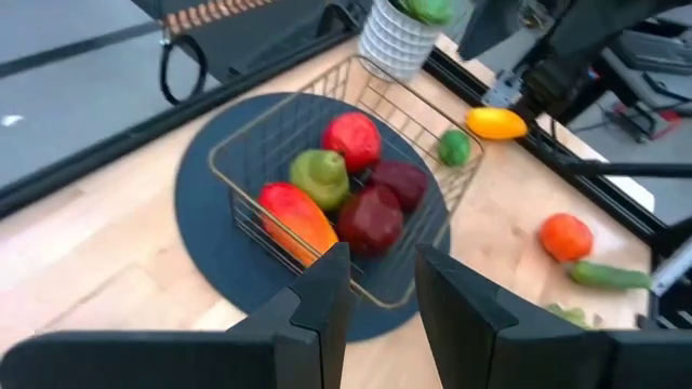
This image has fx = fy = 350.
I need the basket located at <251, 157> at the dark red apple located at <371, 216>. Do I move it left or right in the picture? Format: JSON
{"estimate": "right"}
Work out the camera-relative left/right, up/down and forward/back move that takes the basket located at <251, 157> to the spot where the green pear located at <318, 165> is. Answer in cm. Positive means right and down and forward. Format: JSON
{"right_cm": 9.6, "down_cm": 1.8, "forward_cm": -6.6}
Is the green pear thinner than 10 cm across? Format: JSON
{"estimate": true}
Say whether the dark red apple appears up or down from the basket located at <251, 157> in the image. Format: JSON
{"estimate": "down"}
